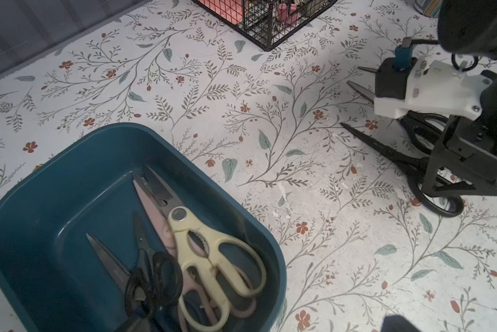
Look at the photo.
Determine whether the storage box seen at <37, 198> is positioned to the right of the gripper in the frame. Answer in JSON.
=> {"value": false}
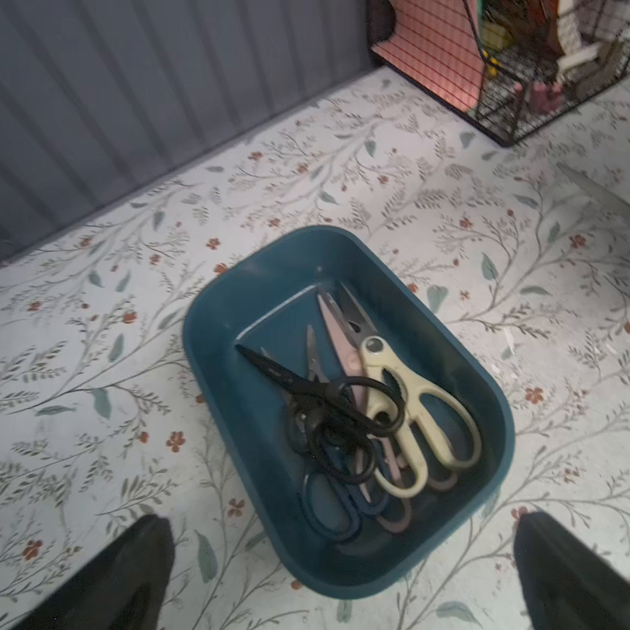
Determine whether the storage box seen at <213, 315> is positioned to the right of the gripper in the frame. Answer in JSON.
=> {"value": false}
